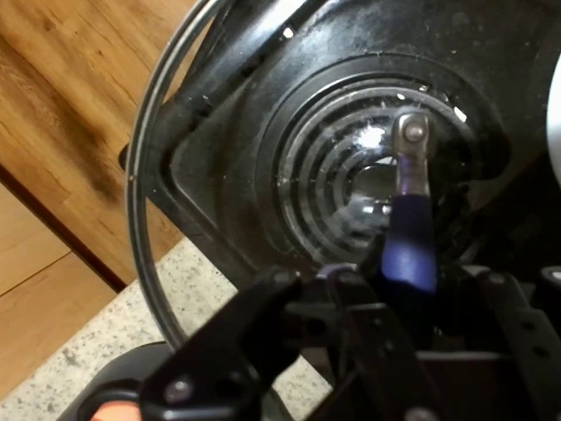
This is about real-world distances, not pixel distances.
(1) Measure point column 177, row 389 to point column 319, row 68, straight line. Roughly is fine. Spell it out.
Solution: twenty-six centimetres
(2) Between point column 414, row 46 and point column 153, row 172, how far is it? Roughly is fine. Spell it out.
Solution: twenty-one centimetres
(3) Estimate the camera's range to point column 414, row 46. Roughly is fine. Spell it out.
Solution: twenty-eight centimetres
(4) Point column 153, row 172 closer than point column 177, row 389?
Solution: no
(5) Depth check: is point column 33, row 54 in front of point column 498, row 394 from the camera's point of view?
Solution: no
(6) Hey, which is nearer the camera, point column 179, row 55 or point column 319, row 68?
Solution: point column 179, row 55
